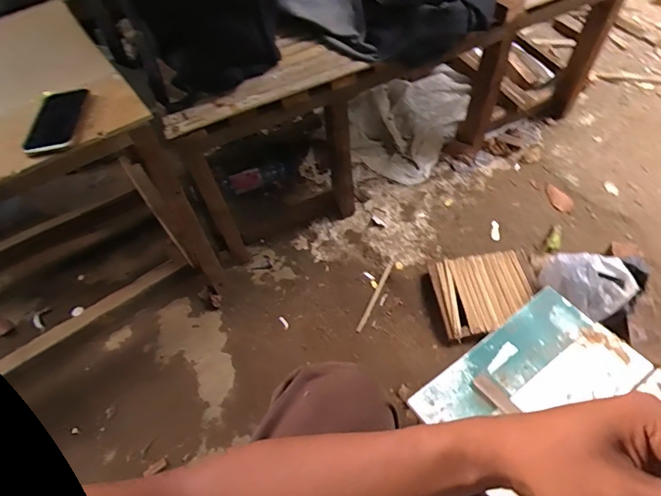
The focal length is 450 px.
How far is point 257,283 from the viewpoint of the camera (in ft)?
3.784

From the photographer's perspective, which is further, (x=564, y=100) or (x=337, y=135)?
(x=564, y=100)

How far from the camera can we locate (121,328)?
3.524 feet

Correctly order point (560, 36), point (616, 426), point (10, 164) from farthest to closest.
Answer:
point (560, 36), point (10, 164), point (616, 426)

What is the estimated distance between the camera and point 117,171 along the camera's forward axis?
1.432 metres

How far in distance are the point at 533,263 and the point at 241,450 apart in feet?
3.114

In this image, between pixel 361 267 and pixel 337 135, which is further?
pixel 361 267

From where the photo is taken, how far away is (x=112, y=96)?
27.72 inches

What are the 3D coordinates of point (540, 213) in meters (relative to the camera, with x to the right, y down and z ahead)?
(0.574, -0.094, 1.235)

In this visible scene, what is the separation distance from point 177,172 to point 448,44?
81.1 centimetres

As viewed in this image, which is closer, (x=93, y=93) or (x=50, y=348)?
(x=93, y=93)

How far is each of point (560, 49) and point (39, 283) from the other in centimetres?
195.6

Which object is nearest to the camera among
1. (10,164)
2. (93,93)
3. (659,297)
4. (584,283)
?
(10,164)

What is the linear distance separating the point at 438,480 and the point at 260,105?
0.736 meters

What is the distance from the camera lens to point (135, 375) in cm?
102.1

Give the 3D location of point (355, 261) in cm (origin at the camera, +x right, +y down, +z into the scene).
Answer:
(6.7, 3.6, 120.5)

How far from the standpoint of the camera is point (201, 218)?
1386 mm

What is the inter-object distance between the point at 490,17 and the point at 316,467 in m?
0.963

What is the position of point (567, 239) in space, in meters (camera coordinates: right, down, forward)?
(0.628, -0.021, 1.198)

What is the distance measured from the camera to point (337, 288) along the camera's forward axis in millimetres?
1140

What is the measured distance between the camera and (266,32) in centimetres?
93.1

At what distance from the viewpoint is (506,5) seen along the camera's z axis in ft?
3.141

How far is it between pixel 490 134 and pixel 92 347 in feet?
4.177
